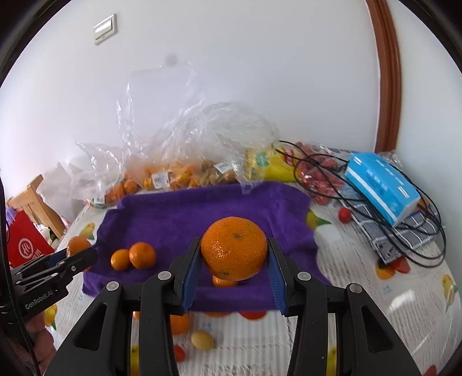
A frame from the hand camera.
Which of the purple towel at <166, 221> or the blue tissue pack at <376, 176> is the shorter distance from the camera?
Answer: blue tissue pack
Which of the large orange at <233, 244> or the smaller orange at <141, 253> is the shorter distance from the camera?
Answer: large orange
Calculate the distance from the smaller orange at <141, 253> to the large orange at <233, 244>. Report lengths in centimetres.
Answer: 19.0
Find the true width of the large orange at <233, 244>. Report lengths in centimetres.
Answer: 4.0
